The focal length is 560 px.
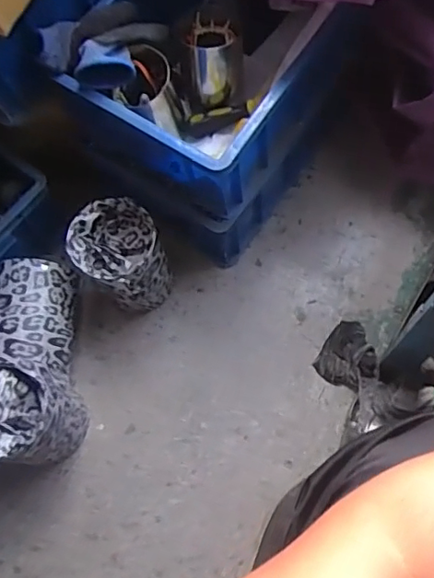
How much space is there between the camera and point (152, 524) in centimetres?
80.1

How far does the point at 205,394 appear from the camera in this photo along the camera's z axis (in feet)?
2.815

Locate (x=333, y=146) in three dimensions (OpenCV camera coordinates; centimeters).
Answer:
(20.6, -25.2, 97.4)

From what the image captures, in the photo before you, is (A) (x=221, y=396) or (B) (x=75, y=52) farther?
(A) (x=221, y=396)

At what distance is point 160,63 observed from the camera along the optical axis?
2.468 ft

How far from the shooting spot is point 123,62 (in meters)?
0.718

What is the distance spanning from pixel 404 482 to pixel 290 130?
61.7 cm

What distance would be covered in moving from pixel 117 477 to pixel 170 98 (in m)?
0.544

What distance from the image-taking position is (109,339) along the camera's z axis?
0.904 m

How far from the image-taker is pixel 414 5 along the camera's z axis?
76.5 cm

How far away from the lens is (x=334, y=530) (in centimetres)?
28.8

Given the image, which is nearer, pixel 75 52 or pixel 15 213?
pixel 75 52

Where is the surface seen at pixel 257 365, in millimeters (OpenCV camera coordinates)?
(64, 120, 865)

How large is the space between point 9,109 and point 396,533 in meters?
0.706

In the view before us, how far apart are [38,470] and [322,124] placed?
2.330 ft

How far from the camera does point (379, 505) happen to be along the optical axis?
28.9 centimetres

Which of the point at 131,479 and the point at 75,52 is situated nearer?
the point at 75,52

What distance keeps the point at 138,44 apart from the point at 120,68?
0.145ft

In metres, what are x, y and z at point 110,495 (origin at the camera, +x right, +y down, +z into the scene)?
(-0.154, 0.301, 0.823)

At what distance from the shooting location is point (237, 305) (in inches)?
35.64

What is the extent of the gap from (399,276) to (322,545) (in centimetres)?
67.2
